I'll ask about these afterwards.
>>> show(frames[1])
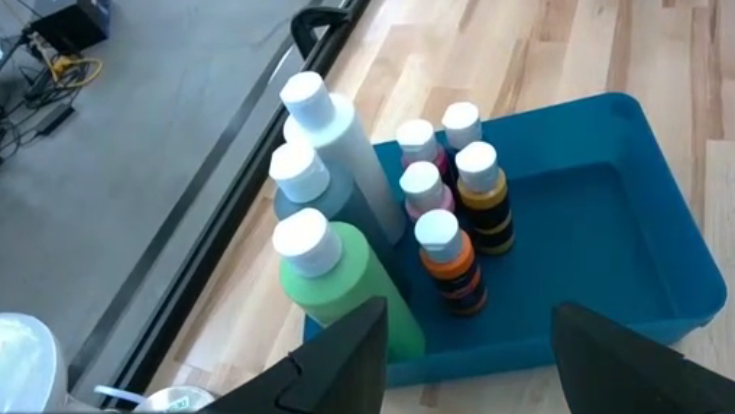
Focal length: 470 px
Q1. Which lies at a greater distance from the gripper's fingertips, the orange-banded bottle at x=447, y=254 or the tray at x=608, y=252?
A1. the tray

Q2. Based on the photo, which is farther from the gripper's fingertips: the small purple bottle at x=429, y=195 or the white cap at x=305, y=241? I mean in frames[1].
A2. the small purple bottle

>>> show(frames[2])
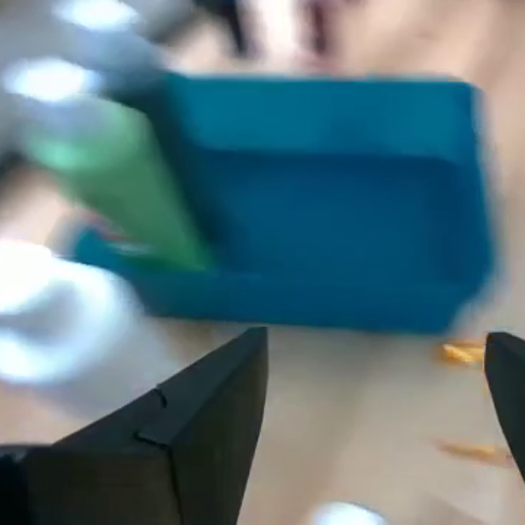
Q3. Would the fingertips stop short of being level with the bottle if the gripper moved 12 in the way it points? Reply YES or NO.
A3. NO

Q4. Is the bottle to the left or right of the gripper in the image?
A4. left

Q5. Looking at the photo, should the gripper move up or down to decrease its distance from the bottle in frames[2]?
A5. up

